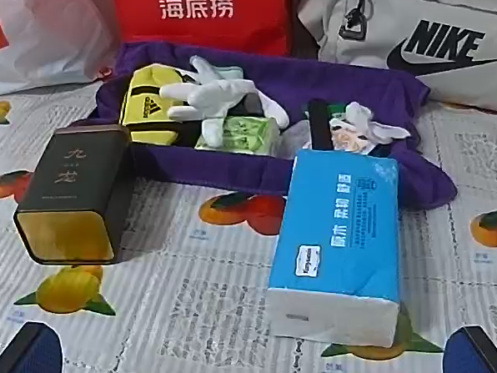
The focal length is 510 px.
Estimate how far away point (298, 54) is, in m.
0.703
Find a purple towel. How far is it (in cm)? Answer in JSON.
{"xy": [291, 82], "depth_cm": 62.4}
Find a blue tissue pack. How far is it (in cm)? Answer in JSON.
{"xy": [333, 289], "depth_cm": 32.3}
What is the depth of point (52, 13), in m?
0.589
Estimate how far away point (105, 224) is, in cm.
39.5
